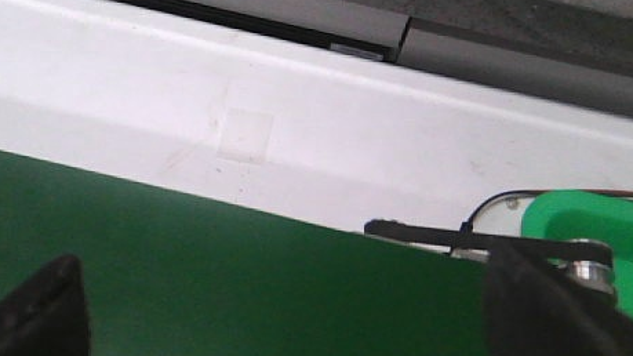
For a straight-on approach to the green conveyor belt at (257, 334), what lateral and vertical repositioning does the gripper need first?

1.3 cm left, 11.9 cm down

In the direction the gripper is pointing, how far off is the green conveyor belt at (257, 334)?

14.0 cm

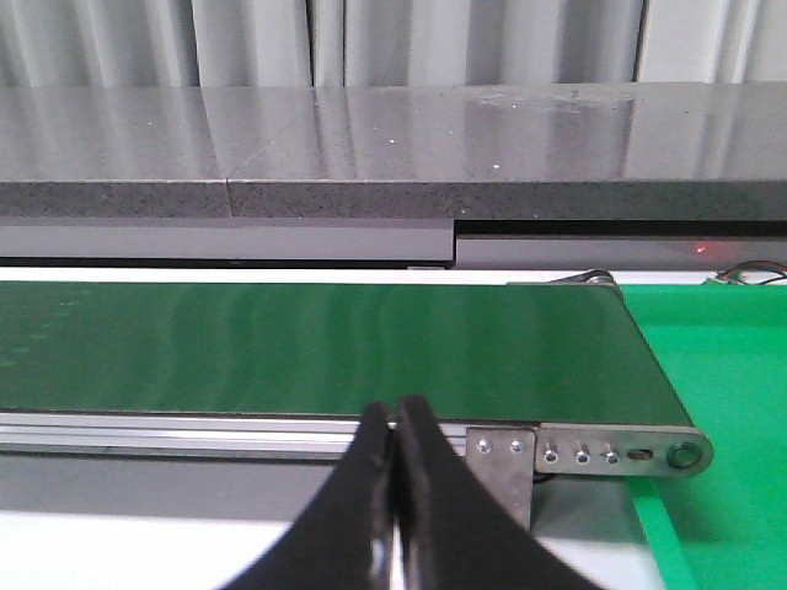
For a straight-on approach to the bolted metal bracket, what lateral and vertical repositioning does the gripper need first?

5.0 cm right, 11.2 cm down

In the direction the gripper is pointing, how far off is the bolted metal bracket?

15.0 cm

